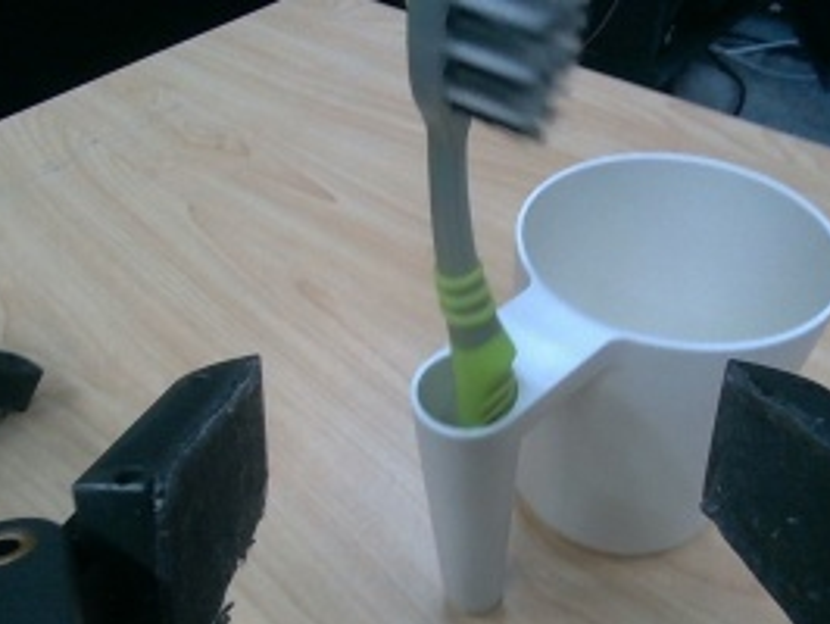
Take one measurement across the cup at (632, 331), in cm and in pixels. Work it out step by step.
True size: about 14.5 cm
Opposite edges: (463, 606), (735, 166)
Size in the image = sqrt((735 - 463)^2 + (606 - 166)^2) = 517 px
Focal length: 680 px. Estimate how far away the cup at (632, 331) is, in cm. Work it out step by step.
Distance = focal length * true size / size in the image = 680 * 14.5 / 517 = 19.1 cm
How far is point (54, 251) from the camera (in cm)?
33.5
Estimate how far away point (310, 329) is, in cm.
28.9
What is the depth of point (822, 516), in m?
0.079
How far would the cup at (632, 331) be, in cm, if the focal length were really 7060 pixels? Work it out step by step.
Distance = focal length * true size / size in the image = 7060 * 14.5 / 517 = 198.0 cm
